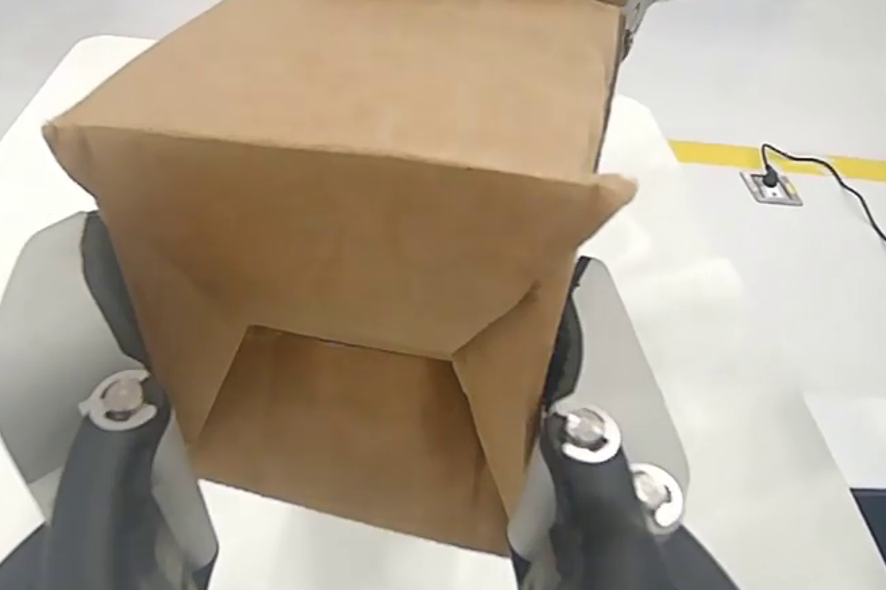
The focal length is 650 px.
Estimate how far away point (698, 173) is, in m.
1.645
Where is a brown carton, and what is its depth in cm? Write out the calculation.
Position in the image: (346, 184)
Opposite edges: (76, 106), (579, 242)
Size in pixels = sqrt((579 - 76)^2 + (242 - 106)^2) = 521 px
Physical size: about 7.1 cm
Depth = focal length * physical size / size in pixels = 650 * 7.1 / 521 = 8.9 cm
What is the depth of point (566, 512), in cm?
8.2
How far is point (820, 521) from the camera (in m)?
0.352
